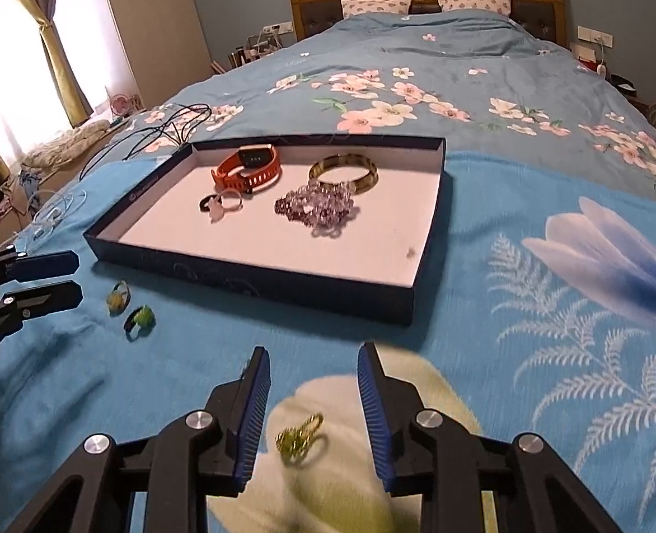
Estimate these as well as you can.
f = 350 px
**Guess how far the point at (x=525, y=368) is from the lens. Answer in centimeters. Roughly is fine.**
15 cm

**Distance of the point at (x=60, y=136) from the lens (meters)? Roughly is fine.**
1.71 m

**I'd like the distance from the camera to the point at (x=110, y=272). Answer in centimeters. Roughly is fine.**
26 cm

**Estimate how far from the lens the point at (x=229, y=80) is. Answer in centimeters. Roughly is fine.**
116 cm

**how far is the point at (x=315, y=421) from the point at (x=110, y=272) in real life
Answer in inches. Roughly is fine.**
9 in

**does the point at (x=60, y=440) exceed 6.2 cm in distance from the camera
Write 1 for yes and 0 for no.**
1

